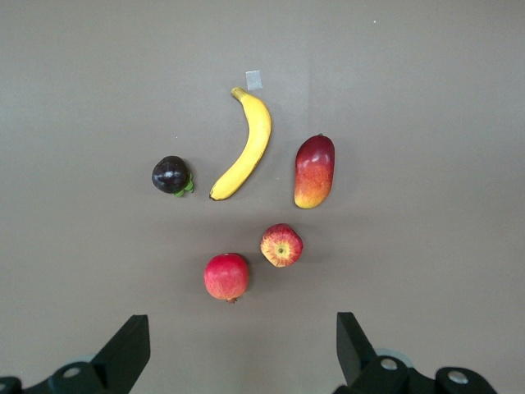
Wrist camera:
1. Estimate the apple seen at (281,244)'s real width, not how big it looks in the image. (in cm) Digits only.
6.3
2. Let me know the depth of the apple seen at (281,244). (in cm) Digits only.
50.5
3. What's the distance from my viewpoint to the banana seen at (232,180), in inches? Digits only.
20.6
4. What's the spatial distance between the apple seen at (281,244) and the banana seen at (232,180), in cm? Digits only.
13.1
